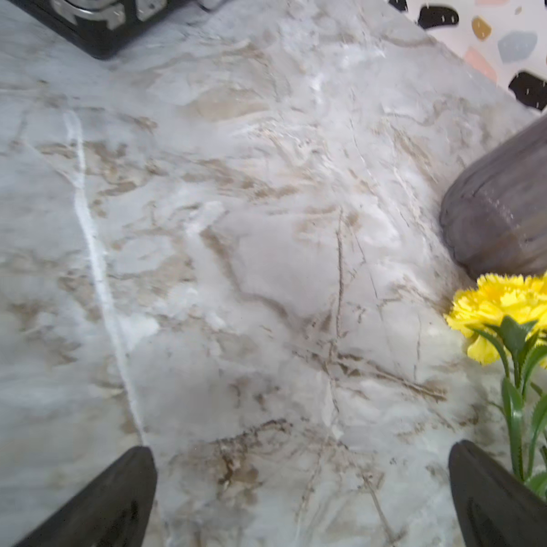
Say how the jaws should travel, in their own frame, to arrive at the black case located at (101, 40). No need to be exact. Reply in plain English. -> In the end effector's own frame, reaching the black case located at (101, 40) takes a move of 12 centimetres to the left, 13 centimetres up and 17 centimetres forward.
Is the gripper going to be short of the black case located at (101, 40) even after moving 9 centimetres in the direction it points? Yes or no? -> Yes
